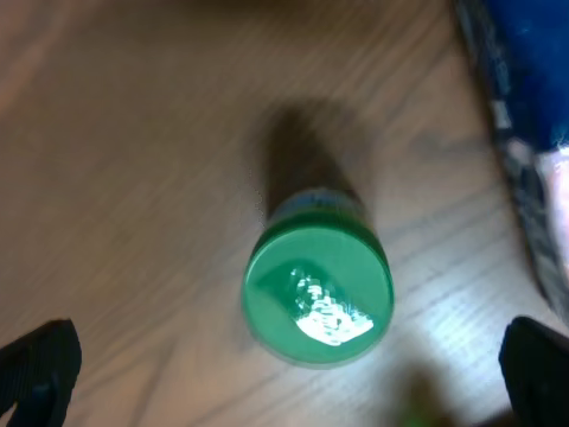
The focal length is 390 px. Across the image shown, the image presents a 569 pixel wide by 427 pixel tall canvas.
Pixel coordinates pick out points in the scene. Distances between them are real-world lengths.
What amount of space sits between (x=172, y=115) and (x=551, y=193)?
0.207 meters

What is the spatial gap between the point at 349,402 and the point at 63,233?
231 mm

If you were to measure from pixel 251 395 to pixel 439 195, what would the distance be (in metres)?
0.192

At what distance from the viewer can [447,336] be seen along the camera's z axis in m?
0.251

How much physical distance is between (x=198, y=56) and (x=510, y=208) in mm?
205

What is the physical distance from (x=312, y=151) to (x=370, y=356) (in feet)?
0.474

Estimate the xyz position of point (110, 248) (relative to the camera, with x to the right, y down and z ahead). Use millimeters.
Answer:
(-117, 24, 263)

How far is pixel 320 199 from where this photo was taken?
0.195m

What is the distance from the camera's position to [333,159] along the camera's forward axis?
231 mm

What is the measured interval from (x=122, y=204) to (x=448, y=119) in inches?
8.23

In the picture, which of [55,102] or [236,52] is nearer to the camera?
[236,52]

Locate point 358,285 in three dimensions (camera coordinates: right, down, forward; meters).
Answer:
(0.031, 0.029, 0.157)

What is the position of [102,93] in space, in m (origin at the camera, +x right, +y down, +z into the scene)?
(-0.111, -0.074, 0.237)

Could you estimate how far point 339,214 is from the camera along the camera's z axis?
0.171m

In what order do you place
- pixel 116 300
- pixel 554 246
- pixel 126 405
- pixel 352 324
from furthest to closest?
pixel 126 405 → pixel 116 300 → pixel 554 246 → pixel 352 324

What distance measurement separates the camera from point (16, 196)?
0.261 m

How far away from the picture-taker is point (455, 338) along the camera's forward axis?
250mm

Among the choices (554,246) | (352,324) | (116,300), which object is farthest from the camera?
(116,300)

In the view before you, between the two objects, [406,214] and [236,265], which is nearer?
[406,214]

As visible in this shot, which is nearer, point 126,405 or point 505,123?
point 505,123

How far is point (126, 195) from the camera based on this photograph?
0.826 feet

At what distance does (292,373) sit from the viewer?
271 millimetres

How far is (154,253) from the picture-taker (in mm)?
260
